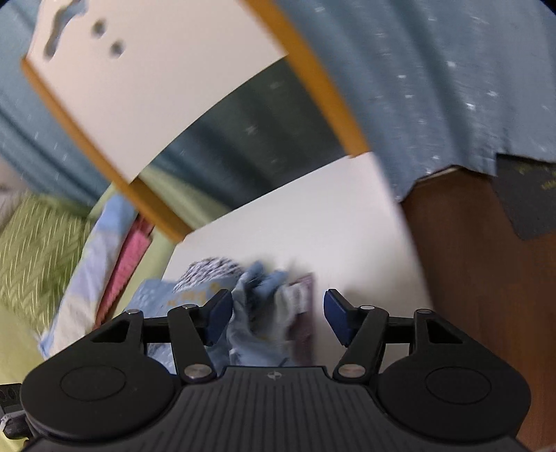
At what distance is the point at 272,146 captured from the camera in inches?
25.31

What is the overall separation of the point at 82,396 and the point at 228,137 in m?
0.686

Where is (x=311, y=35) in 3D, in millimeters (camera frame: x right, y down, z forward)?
(81, -432, 430)

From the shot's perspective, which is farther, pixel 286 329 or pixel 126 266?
pixel 126 266

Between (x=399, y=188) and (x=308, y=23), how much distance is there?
537 mm

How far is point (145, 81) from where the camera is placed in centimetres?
27.4

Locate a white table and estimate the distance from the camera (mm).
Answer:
[312, 222], 280 mm

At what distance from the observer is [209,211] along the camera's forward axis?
2.229 ft

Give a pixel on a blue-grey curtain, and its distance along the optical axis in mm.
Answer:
[434,87], 456 mm

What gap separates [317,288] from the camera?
22.4cm

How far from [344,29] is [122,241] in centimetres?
73.4

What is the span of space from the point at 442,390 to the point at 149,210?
48.0 cm

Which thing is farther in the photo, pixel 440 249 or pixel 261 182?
pixel 261 182

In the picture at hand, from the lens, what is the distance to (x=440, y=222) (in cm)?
63.3

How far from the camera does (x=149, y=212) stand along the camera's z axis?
43.6 centimetres

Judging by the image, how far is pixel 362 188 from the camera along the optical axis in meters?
0.264

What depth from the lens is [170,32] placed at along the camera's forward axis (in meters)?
0.224

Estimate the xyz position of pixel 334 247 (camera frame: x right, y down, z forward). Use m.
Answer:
(0.056, 0.009, 0.241)
